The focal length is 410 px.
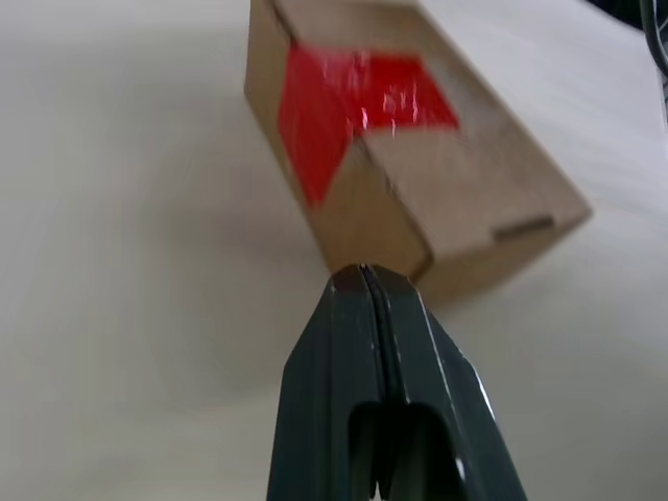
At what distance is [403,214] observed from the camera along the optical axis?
0.132 metres

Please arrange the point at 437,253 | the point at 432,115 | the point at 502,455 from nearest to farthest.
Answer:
the point at 502,455
the point at 437,253
the point at 432,115

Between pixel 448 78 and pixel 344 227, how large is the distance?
0.085 m

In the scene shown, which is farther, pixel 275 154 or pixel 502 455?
pixel 275 154

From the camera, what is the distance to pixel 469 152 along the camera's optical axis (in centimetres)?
15.7

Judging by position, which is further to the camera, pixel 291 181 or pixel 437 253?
pixel 291 181

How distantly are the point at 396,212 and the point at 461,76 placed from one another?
0.308 feet

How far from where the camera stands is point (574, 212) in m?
0.159

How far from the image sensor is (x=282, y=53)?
175mm

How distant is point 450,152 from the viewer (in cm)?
15.3

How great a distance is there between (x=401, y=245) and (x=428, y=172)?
0.029m

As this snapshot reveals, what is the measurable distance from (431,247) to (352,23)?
11.5 centimetres

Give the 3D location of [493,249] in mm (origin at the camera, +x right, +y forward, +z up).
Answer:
(56, 144, 1)

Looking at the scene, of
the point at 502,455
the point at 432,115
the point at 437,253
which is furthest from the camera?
the point at 432,115

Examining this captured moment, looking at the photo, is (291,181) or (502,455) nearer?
(502,455)

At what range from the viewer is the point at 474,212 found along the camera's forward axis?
0.460ft

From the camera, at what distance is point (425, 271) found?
131 mm

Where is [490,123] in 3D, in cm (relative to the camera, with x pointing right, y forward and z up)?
(6.6, 17.3, 5.4)

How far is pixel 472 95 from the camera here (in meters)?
0.181

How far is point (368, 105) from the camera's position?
0.502 feet

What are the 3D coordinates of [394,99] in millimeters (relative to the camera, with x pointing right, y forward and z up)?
(23, 160, 59)

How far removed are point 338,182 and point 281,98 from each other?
0.182 ft

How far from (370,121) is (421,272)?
58 mm
